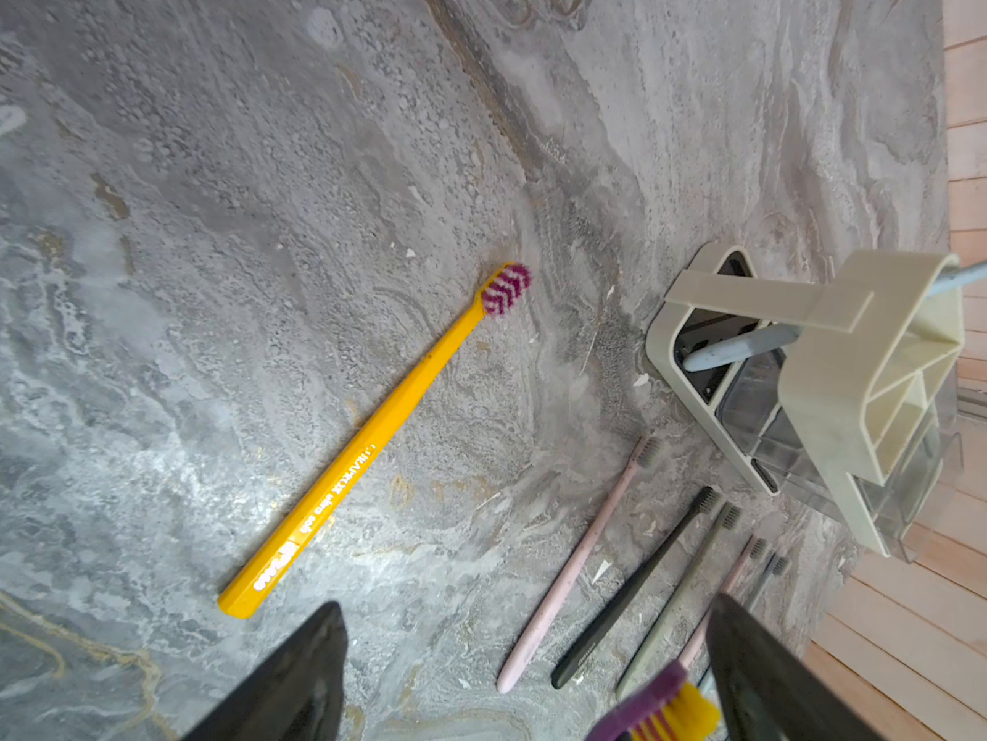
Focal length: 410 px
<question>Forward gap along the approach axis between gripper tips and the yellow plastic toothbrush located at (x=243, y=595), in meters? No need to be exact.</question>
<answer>around 0.05 m</answer>
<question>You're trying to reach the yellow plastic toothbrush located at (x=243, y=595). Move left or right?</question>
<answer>left</answer>
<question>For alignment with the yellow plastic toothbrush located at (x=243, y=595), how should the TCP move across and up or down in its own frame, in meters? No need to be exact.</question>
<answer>0.11 m to the left, then 0.05 m down</answer>
